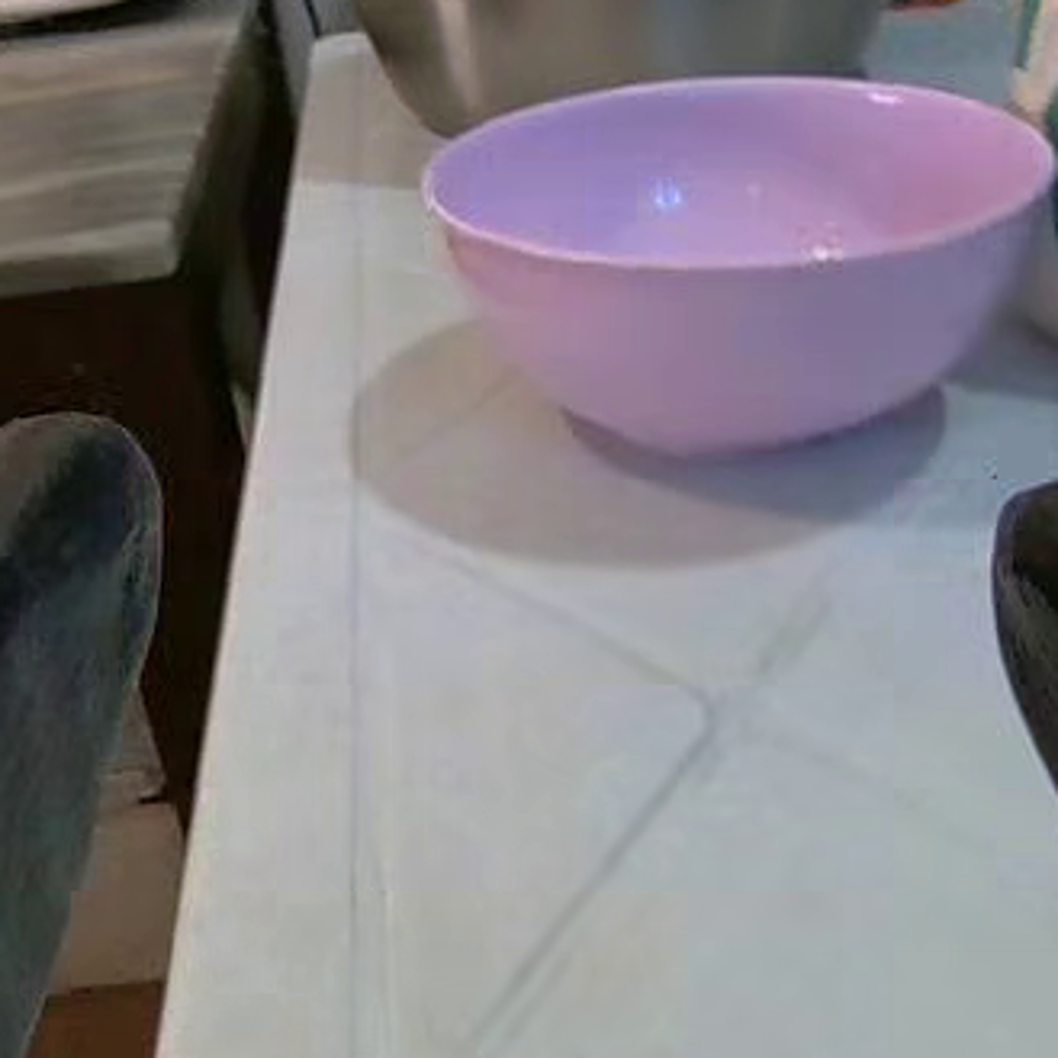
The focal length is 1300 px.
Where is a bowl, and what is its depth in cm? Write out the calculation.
Pixel: (773, 307)
Edge pixels: (460, 275), (1023, 255)
Span in pixels = √((1023 - 460)² + (275 - 255)²) = 563 px
Real span ≈ 11.6 cm
Depth = focal length · real span / span in pixels = 1300 · 11.6 / 563 = 26.8 cm
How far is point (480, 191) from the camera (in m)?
0.33
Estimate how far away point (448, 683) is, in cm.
24.4
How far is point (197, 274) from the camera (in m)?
0.51
